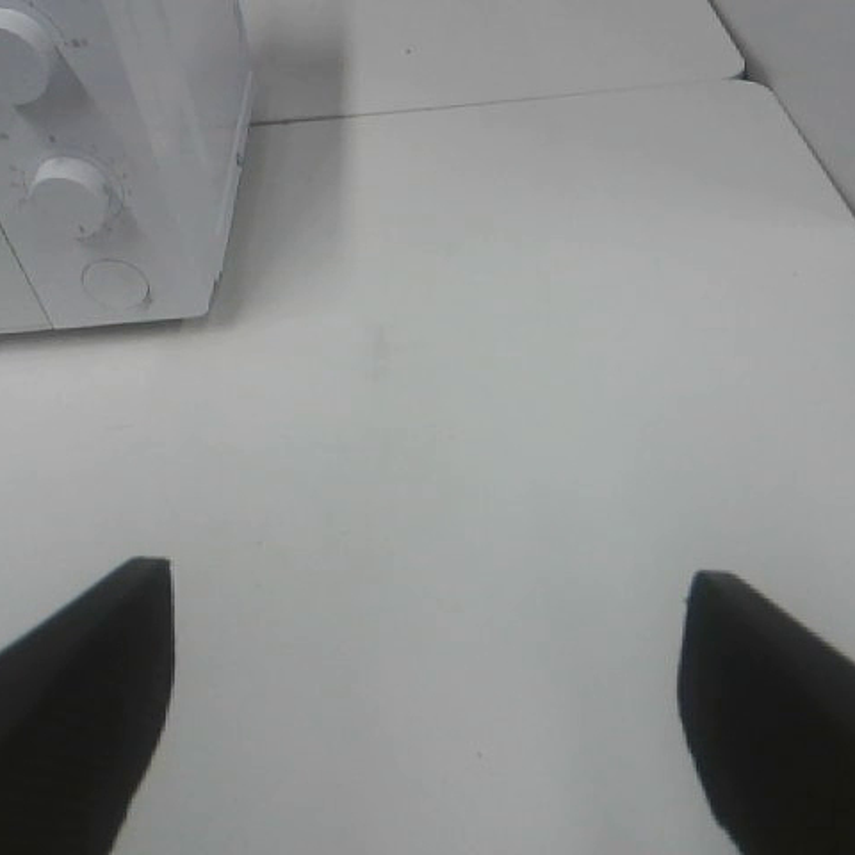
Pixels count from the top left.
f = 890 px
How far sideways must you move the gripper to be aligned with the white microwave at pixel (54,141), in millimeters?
It's 185 millimeters left.
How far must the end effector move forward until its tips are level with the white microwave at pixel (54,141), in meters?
That'd be 0.37 meters.
